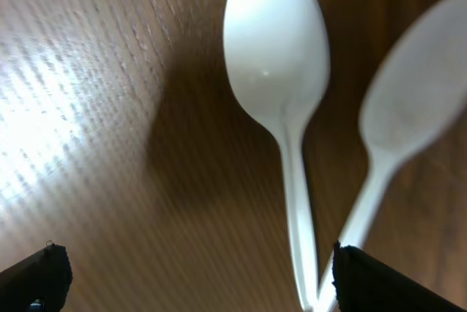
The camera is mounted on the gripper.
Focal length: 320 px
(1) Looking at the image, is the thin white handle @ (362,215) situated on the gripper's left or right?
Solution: right
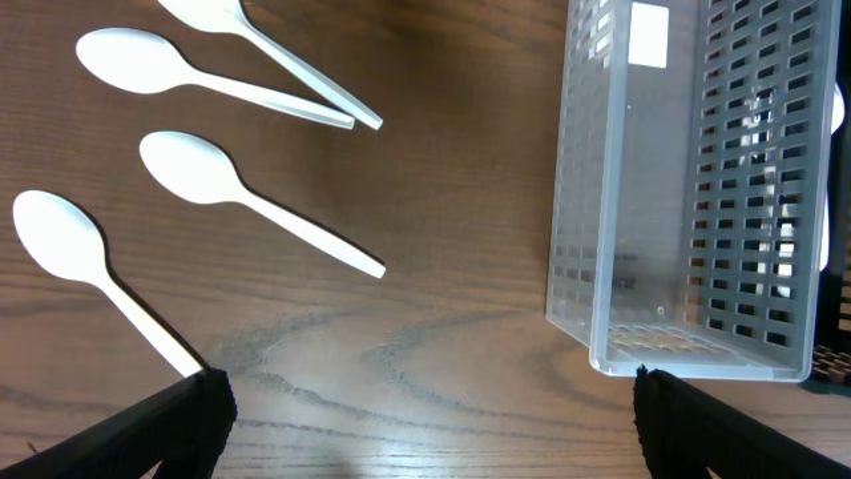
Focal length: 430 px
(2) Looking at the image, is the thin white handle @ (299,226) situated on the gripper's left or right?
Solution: left
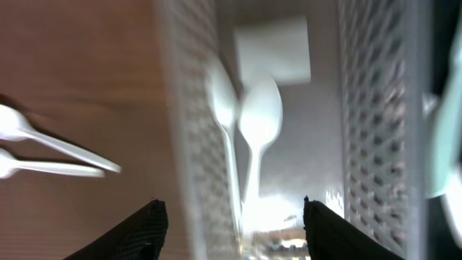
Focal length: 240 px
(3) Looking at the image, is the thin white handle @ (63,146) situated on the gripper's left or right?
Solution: left
